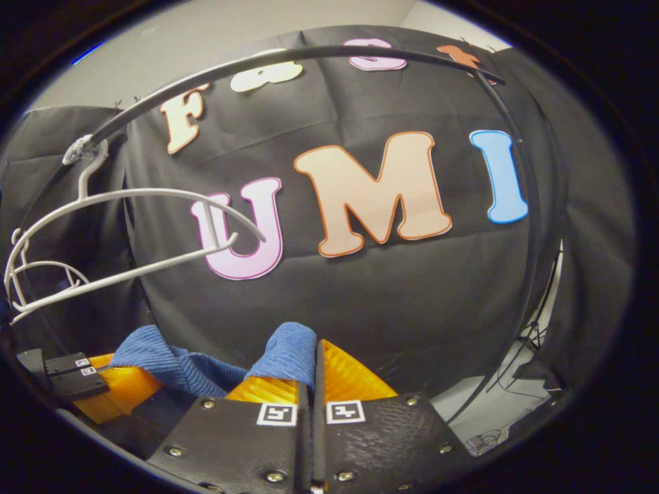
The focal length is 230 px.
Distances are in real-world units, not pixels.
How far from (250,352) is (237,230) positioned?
488mm

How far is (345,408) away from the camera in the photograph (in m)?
0.062

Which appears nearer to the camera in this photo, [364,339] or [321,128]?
[321,128]

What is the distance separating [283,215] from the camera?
0.581 m

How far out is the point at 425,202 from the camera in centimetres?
51.1

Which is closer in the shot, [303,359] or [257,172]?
[303,359]

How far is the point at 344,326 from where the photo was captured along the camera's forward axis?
60.9 cm

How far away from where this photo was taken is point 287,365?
9.9 cm

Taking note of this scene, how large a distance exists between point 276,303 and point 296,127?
1.897 feet

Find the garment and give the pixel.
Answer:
(176, 367)

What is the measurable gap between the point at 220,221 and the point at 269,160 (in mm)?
254

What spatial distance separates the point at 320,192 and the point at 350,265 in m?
0.227

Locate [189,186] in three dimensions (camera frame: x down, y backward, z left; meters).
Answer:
(-0.241, -0.611, 0.471)

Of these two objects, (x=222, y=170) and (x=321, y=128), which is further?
(x=222, y=170)

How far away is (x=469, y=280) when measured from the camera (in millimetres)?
533

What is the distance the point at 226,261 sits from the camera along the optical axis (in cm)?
61.9

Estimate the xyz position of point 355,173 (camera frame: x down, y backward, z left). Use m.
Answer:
(-0.204, -0.514, -0.066)

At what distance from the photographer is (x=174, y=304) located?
0.650 metres
